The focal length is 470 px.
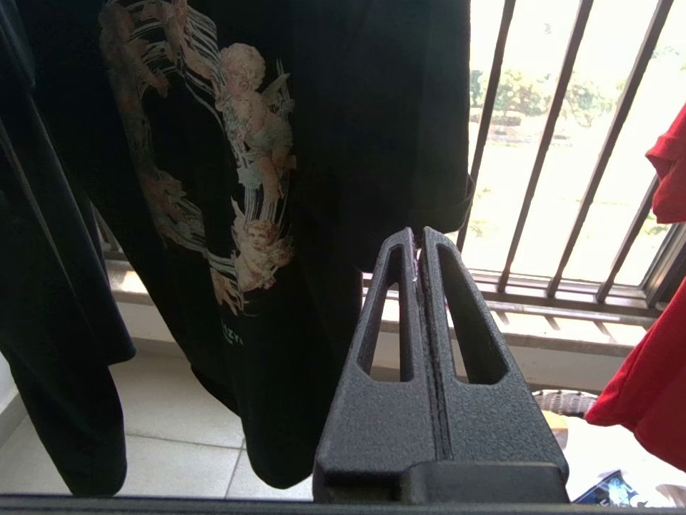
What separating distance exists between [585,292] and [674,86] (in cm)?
54.9

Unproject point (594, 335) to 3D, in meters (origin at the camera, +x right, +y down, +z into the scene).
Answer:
(0.668, 0.206, 1.178)

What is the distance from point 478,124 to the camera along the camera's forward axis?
1021 mm

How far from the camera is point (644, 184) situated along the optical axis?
1.041 metres

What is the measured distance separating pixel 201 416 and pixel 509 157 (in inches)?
41.99

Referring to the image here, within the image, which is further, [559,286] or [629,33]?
[559,286]

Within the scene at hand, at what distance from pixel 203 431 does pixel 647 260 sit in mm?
1290

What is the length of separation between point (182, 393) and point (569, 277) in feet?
3.771

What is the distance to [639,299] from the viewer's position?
1.207 metres

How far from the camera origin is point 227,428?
128.9 cm

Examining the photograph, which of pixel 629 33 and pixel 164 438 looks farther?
pixel 164 438

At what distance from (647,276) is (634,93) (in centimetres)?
54.7

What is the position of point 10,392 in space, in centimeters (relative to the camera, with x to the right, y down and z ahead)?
(-94.6, 38.5, 137.8)

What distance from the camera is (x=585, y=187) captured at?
106.6 centimetres

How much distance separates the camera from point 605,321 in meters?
1.209

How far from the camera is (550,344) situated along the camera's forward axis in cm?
118.7

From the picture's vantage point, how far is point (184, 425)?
4.260 ft

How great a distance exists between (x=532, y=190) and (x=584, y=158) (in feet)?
0.437

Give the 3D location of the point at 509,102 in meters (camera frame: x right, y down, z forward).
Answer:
(0.362, -0.337, 0.987)

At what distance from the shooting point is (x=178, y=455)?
1239 millimetres
